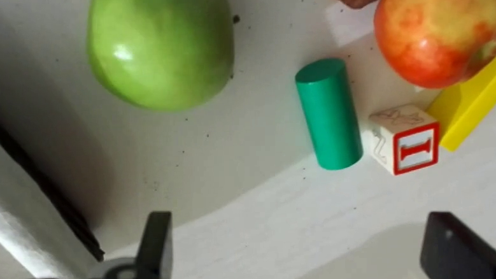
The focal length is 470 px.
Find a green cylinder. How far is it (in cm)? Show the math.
Pixel: (330, 114)
Opposite edges: (317, 60), (341, 169)
Size in the image = √((341 − 317)² + (169 − 60)²) = 112 px
Physical size ≈ 6.6 cm
Distance from the camera = focal length × physical size ÷ size in the image = 470 × 6.6 ÷ 112 = 27.7 cm
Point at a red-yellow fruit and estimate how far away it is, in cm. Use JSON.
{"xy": [446, 16], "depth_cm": 21.4}
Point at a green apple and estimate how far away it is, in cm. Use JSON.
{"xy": [160, 31], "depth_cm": 19.3}
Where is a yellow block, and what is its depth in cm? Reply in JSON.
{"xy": [474, 105], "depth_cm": 27.9}
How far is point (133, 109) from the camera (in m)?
0.269
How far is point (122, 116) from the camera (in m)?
0.270
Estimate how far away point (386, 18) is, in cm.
23.5
